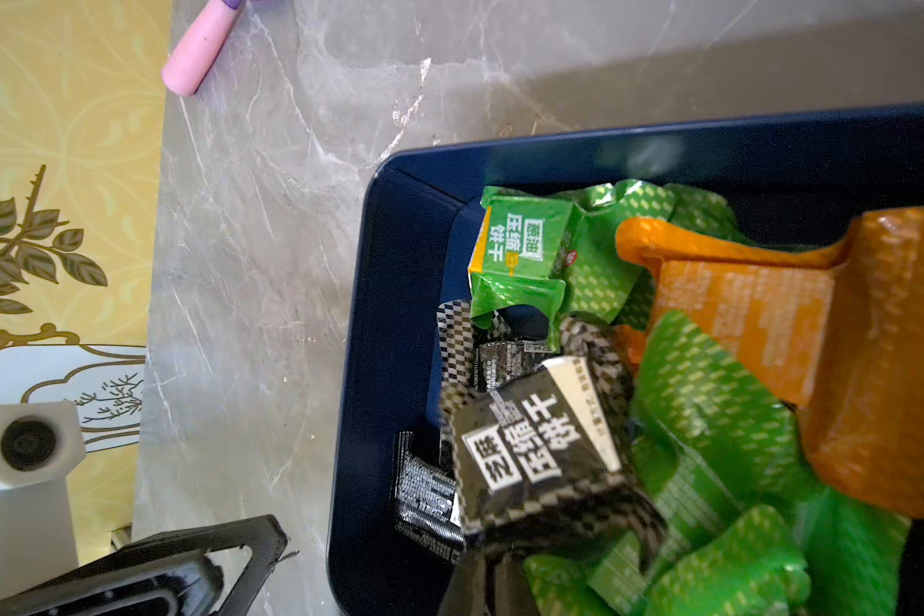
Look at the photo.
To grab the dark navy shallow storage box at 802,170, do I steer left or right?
right
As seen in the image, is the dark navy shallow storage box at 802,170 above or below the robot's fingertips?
above
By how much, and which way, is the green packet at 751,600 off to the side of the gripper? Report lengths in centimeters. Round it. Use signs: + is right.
6
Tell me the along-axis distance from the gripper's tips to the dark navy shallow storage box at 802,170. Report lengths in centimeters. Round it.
6
